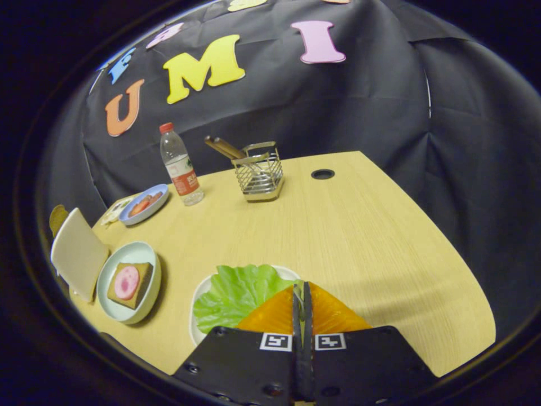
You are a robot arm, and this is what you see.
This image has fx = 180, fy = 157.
Input: Estimate how far from the lens the green lettuce leaf at (236, 293) is.
A) 29.2 inches
B) 6.6 inches
C) 10.8 inches
D) 17.8 inches
Output: B)
Input: Estimate how far from the lens point (448, 167) is.
A) 25.0 inches
B) 15.0 inches
Output: B)
Input: Estimate how far from the lens the wooden tabletop at (368, 242) is.
A) 15.8 inches
B) 8.2 inches
Output: B)
